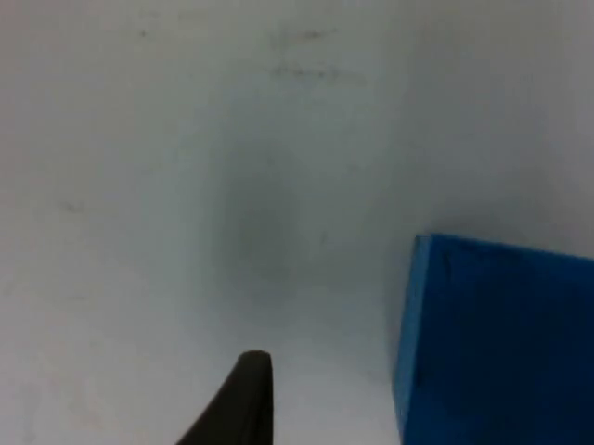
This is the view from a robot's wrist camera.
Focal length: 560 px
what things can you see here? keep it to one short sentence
a blue block and a dark gripper tip over a pale, smudged surface.

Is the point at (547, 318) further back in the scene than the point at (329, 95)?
No.

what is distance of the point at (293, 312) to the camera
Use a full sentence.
From the viewpoint of this photo, the point at (293, 312) is 18.4 cm away.

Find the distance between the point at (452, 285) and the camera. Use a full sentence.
The distance from the camera to the point at (452, 285) is 12.8 cm.

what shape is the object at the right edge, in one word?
cube

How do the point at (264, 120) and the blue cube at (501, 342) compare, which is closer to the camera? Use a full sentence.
The nearer to the camera, of the point at (264, 120) and the blue cube at (501, 342), is the blue cube at (501, 342).

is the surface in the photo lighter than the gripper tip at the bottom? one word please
yes

